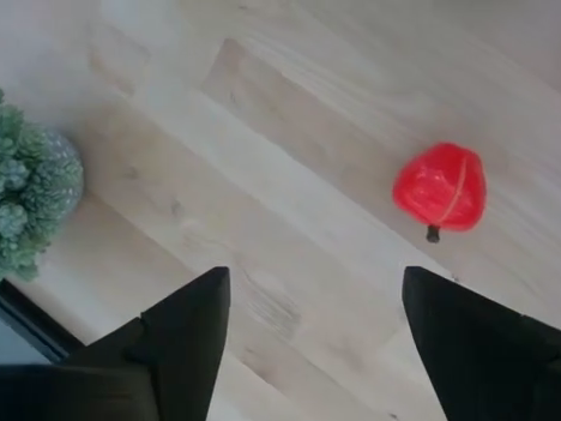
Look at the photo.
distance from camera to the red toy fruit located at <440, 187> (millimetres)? The red toy fruit located at <440, 187> sits about 238 mm away.
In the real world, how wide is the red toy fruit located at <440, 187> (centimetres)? I'd say 5.5 cm.
